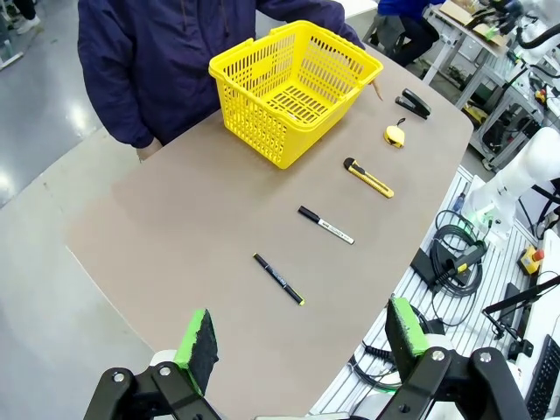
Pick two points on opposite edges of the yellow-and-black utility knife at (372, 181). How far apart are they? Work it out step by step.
True size: about 14.5 cm
Edges: (345, 159), (390, 197)
Apparent size = sqrt((390 - 345)^2 + (197 - 159)^2) = 59 px
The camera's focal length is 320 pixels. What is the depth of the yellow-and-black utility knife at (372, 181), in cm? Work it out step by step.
Distance = focal length * true size / apparent size = 320 * 14.5 / 59 = 78.6 cm
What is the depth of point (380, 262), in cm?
65.5
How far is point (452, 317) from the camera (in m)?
0.776
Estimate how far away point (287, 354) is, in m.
0.533
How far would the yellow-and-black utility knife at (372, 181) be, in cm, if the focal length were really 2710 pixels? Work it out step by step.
Distance = focal length * true size / apparent size = 2710 * 14.5 / 59 = 666.0 cm
